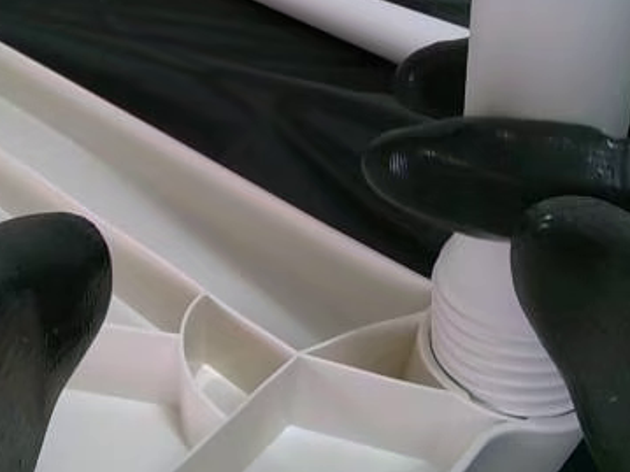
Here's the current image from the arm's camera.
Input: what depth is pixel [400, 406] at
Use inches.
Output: 7.3
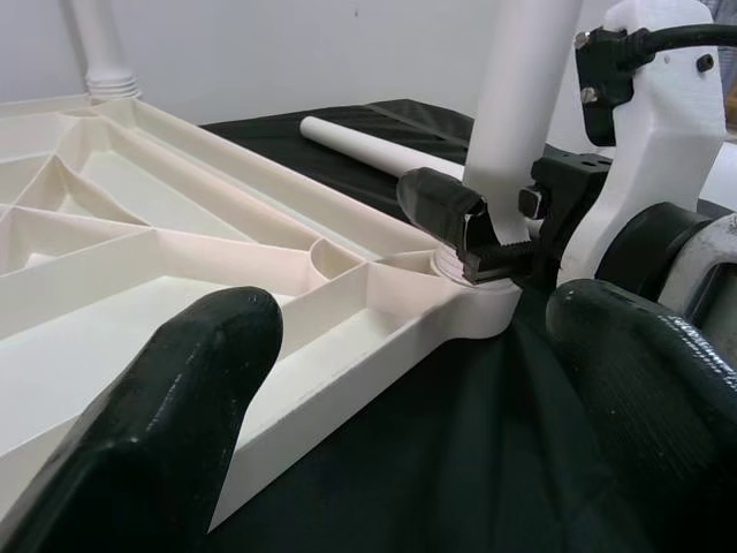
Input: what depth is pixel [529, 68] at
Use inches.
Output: 6.8
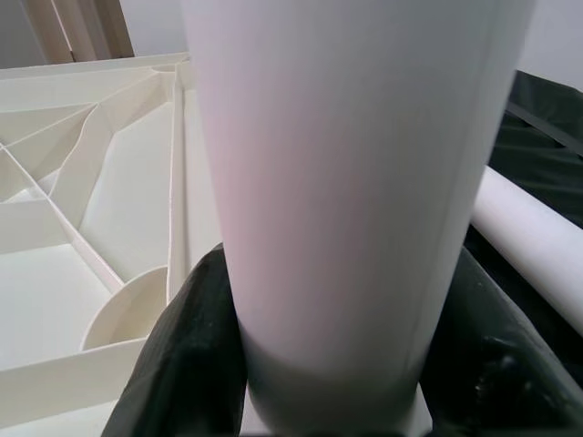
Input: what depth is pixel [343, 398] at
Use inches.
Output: 2.4
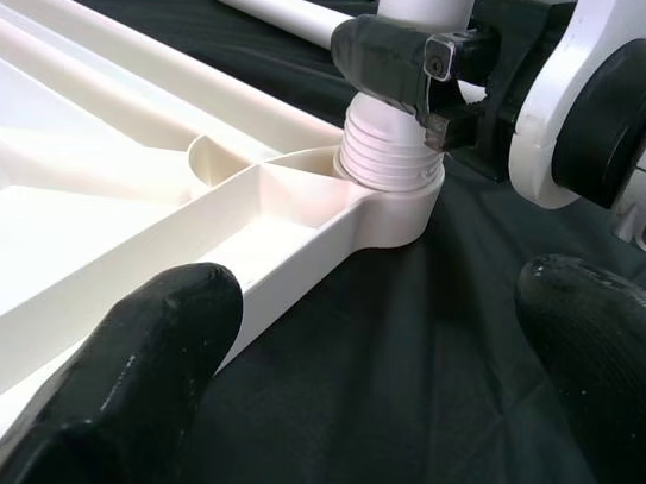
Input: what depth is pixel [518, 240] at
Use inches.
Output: 11.0
